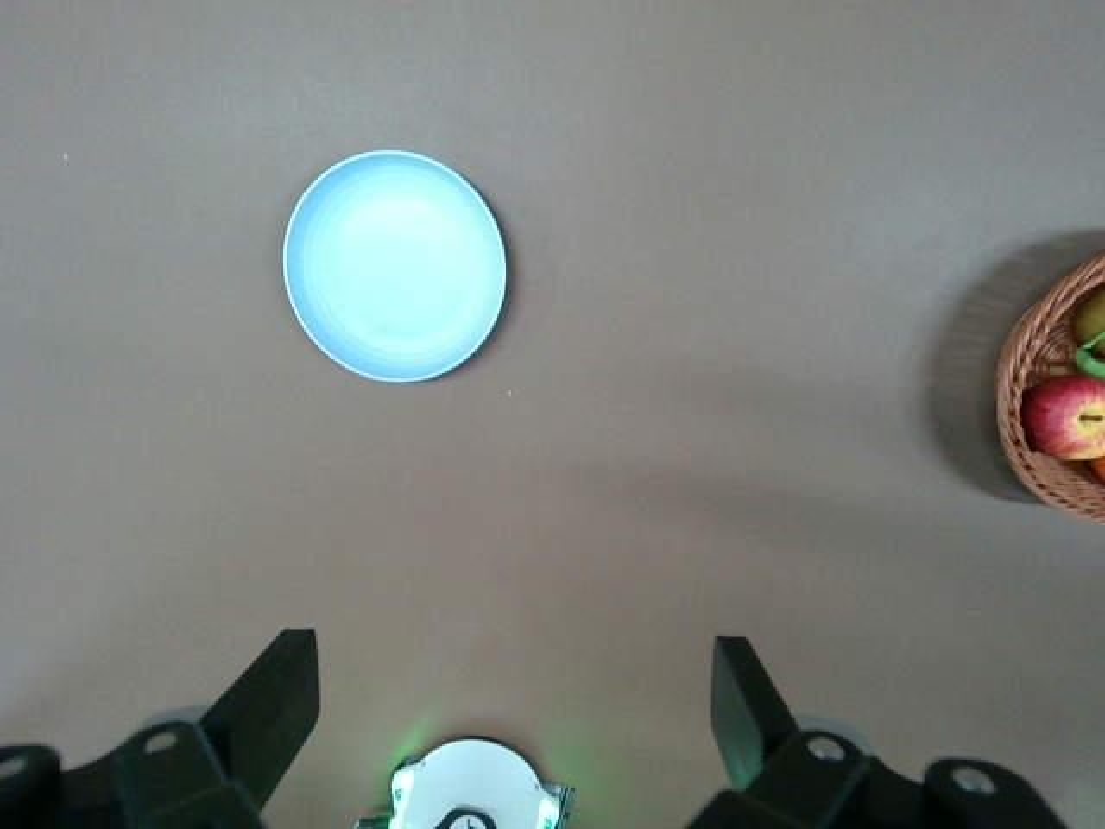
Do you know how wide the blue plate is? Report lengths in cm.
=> ~19.6 centimeters
